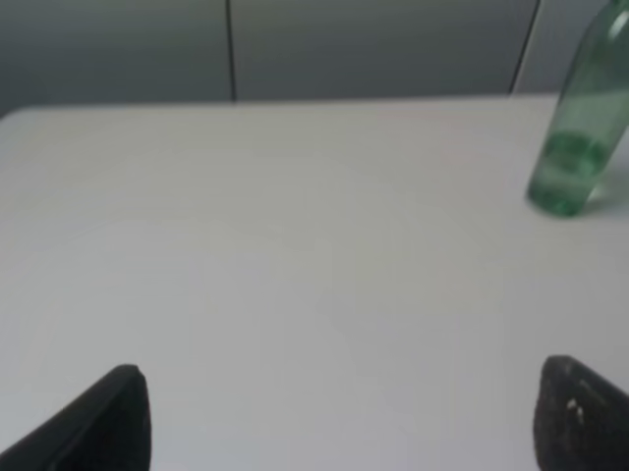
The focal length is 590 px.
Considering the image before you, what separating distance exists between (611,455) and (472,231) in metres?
0.454

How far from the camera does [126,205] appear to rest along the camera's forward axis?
538 mm

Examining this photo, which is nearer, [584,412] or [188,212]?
[584,412]

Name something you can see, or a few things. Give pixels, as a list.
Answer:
- bottle (581, 136)

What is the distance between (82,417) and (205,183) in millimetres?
476

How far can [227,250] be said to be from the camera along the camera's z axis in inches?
19.94

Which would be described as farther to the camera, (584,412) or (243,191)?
(243,191)

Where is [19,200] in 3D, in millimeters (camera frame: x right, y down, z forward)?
(-267, -34, 534)

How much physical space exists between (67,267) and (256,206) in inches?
6.55

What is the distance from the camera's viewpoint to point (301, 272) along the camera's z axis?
0.493 meters

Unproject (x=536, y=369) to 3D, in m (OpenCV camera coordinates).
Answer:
(0.156, 0.094, 0.433)

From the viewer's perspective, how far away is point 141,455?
118 millimetres

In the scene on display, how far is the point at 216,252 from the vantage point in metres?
0.505

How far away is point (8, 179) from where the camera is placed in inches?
21.75

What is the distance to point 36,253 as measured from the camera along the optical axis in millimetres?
495

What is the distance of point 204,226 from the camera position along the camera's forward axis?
52.6 cm

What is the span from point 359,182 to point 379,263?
104mm

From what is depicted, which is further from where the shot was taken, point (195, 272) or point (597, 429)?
point (195, 272)
